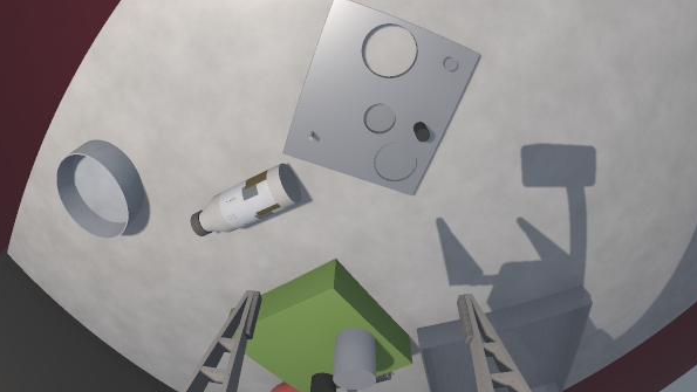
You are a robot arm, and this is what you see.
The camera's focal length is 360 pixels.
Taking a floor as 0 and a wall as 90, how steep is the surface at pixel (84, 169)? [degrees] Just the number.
0
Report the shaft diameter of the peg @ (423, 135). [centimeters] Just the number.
1.4
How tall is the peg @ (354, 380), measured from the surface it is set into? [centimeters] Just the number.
6.5
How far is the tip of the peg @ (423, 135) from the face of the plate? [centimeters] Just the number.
2.1
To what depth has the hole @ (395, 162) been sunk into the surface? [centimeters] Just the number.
0.4
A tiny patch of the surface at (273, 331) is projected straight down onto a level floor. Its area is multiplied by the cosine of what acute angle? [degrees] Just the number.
0
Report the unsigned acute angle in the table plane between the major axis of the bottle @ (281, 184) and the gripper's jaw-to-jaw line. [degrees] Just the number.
26
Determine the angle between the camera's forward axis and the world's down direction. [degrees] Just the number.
30
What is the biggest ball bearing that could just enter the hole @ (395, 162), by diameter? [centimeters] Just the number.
4.7
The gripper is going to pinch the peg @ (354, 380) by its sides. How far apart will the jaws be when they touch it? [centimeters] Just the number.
5.4
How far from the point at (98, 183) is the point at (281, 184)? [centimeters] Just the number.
27.9
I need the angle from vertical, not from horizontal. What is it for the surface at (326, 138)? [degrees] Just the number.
90
